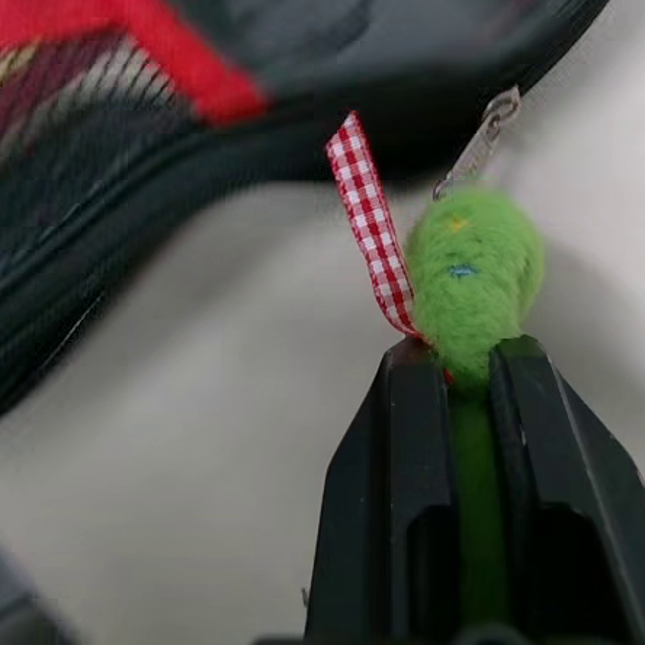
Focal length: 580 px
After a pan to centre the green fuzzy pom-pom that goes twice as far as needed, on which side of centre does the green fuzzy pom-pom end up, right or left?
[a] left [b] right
[a] left
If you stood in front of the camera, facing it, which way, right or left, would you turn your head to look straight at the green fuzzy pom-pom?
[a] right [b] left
[b] left
